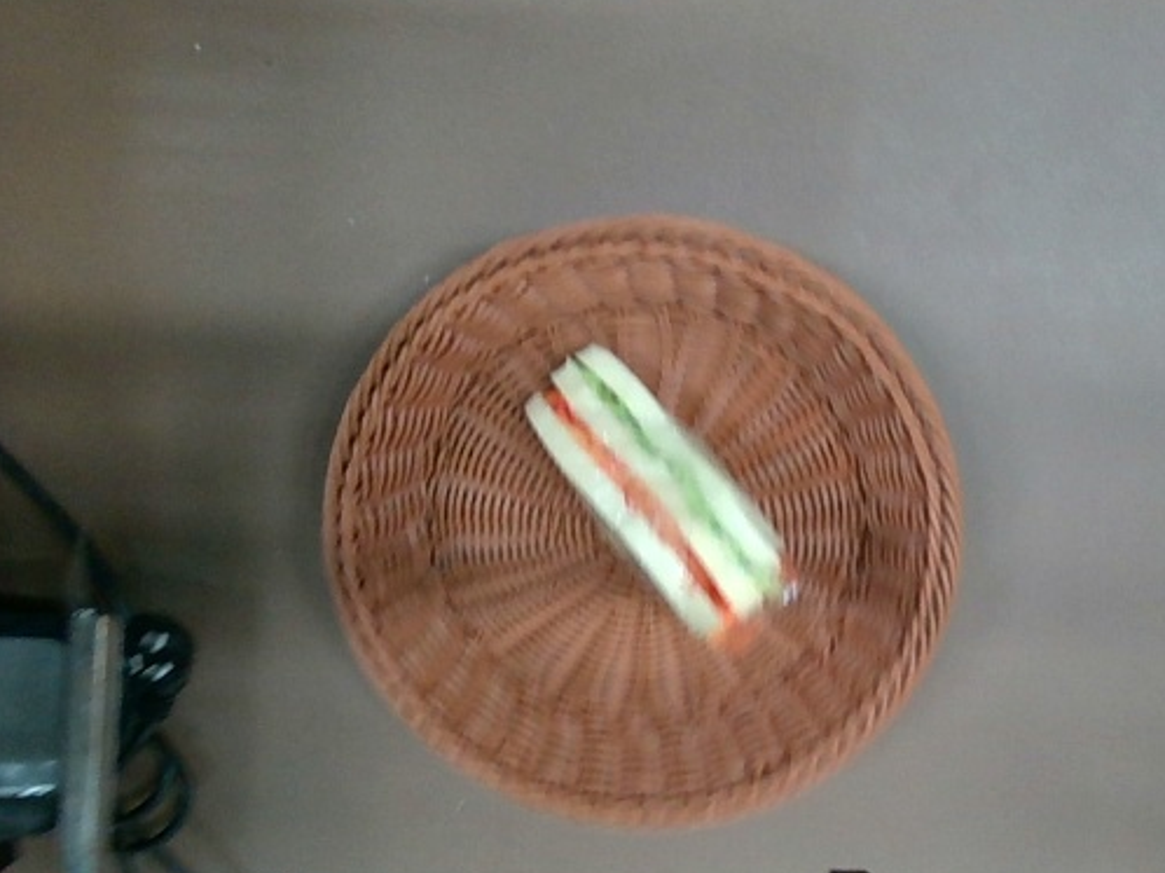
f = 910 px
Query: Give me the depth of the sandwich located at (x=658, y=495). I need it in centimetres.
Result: 37
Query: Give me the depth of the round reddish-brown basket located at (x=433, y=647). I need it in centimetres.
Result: 46
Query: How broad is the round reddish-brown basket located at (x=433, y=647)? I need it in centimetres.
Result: 29
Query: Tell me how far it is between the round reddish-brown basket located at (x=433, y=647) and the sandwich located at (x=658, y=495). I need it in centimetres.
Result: 16
